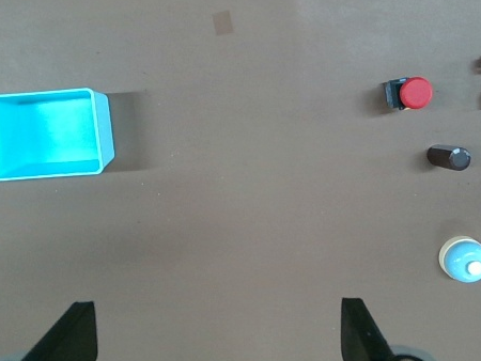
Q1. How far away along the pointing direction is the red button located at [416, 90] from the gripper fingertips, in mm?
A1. I'd say 345 mm.

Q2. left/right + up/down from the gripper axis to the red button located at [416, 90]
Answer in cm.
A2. Move 21.4 cm right and 10.8 cm up.

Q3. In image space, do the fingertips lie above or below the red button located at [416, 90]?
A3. The fingertips appear below the red button located at [416, 90] in the 2D image.

